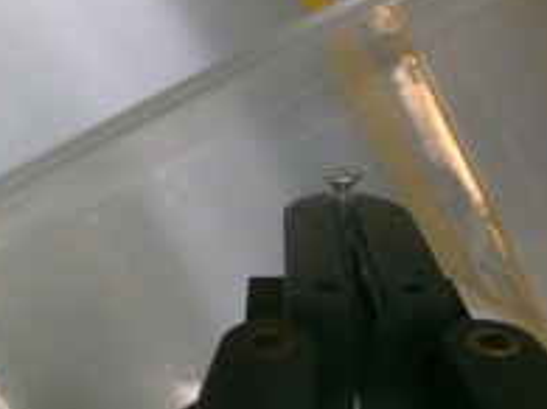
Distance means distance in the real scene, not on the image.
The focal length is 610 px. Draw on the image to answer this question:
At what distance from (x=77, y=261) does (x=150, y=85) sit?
108mm

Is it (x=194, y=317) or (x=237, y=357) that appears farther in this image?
(x=194, y=317)

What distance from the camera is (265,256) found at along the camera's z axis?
1.150 ft

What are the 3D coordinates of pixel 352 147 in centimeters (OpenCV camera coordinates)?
(4.5, -3.3, 34.6)

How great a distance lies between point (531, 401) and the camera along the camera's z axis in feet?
0.195

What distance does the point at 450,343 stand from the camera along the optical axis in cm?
7.0

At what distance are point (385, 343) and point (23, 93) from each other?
1.014ft

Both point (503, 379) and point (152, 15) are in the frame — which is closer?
point (503, 379)

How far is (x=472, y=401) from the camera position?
6.1cm

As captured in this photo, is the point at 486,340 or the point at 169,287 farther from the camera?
the point at 169,287

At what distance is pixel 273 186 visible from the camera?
0.347 m

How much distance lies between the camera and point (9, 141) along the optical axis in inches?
13.34

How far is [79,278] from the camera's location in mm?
348

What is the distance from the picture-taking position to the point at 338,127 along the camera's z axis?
0.345 m

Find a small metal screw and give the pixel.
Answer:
[340, 180]

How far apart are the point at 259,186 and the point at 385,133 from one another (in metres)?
0.077

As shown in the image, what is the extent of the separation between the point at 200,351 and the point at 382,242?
0.279m

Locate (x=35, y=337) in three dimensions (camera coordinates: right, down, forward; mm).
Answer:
(-135, 76, 349)
